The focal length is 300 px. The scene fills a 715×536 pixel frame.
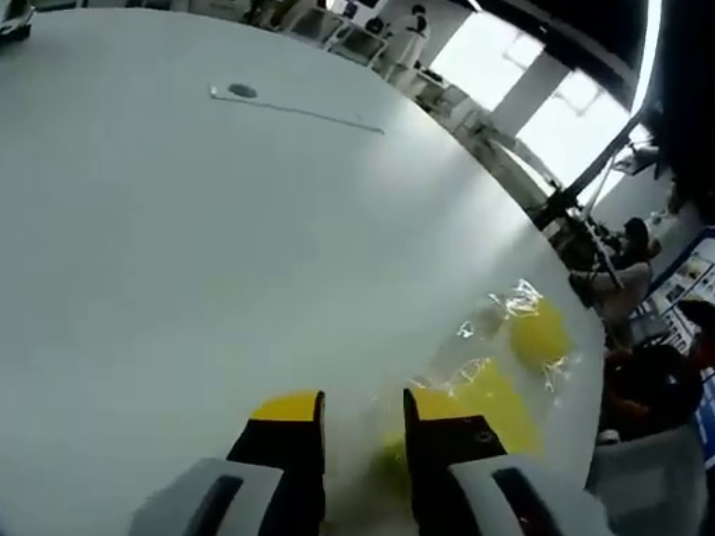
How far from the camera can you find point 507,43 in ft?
11.697

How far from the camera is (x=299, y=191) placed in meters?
0.238

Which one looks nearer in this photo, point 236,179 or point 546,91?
point 236,179

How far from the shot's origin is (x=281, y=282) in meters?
0.174

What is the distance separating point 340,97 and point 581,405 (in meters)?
0.633

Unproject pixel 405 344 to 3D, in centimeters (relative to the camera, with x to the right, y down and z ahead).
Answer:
(3.2, 5.2, 19.5)

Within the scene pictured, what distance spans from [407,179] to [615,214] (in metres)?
4.679

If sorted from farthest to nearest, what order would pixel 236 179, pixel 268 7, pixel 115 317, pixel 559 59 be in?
1. pixel 559 59
2. pixel 268 7
3. pixel 236 179
4. pixel 115 317

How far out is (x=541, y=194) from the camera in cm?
175.4

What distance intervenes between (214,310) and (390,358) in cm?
10.9

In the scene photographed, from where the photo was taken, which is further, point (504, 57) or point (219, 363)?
point (504, 57)

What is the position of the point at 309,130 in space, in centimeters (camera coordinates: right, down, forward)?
(-5.9, -16.4, 32.3)

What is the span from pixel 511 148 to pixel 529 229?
4.224 metres

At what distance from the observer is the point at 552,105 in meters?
3.450

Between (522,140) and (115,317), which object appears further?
(522,140)

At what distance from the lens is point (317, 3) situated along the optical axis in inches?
65.25

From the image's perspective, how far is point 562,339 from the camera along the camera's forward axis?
254 millimetres

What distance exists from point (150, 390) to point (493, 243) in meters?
0.437

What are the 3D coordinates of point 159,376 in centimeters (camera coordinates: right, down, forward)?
(-8.8, 4.9, 10.4)

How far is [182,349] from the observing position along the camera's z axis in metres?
0.118

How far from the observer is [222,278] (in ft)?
0.501

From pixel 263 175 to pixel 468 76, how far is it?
558.1 cm

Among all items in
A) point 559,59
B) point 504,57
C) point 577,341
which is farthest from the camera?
point 504,57
